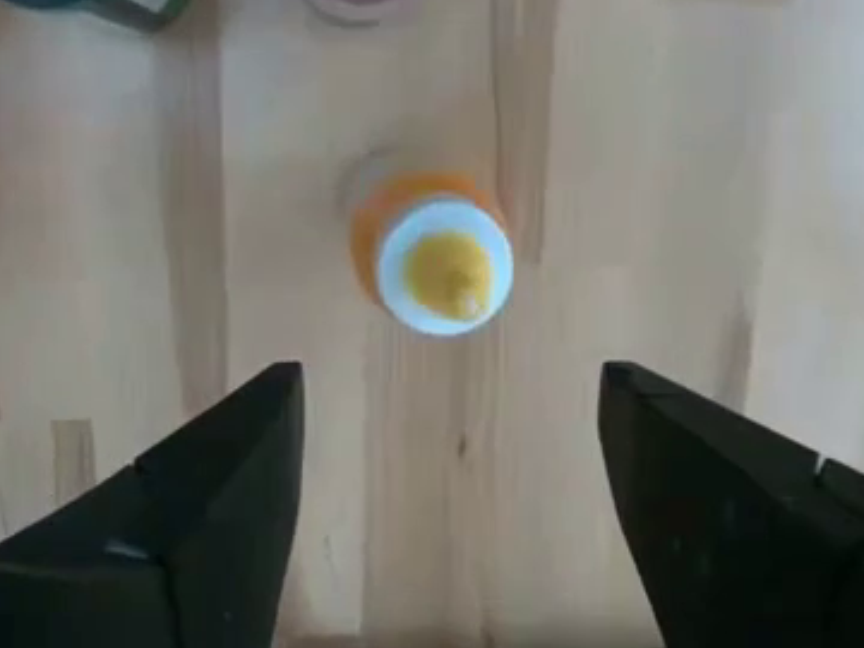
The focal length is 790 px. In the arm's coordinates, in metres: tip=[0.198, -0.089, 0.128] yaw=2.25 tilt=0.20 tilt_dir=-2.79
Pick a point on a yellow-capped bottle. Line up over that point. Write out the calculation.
Yellow-capped bottle: pixel (440, 260)
Spot straight below the gripper: (435, 335)
Error right in the picture ≈ 0.001 m
Error up in the picture ≈ 0.015 m
Picture right, in the arm's axes = (cos(yaw), sin(yaw)) = (cos(2.25), sin(2.25)) = (-0.628, 0.778)
Picture up, in the arm's axes = (-sin(yaw), cos(yaw)) = (-0.778, -0.628)
Move = error right × picture right + error up × picture up = 0.001 × (-0.628, 0.778) + 0.015 × (-0.778, -0.628) = (-0.012, -0.009) m
New position = tip + move = (0.198, -0.089) + (-0.012, -0.009) = (0.186, -0.098) m
Distance to move = √((-0.012)² + (-0.009)²) = 0.015 m
Lined up to begin with (within 0.02 m)? 0.015 < 0.02, so yes
